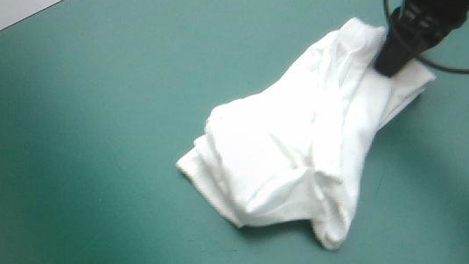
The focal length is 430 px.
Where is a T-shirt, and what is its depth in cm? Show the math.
Location: (290, 161)
Opposite edges: (244, 225), (379, 26)
Apparent size = sqrt((379 - 244)^2 + (225 - 26)^2) = 240 px
Actual size: about 26.8 cm
Depth = focal length * actual size / apparent size = 430 * 26.8 / 240 = 48.0 cm
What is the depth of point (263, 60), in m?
0.538
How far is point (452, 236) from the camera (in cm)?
43.1
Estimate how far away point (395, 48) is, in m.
0.447
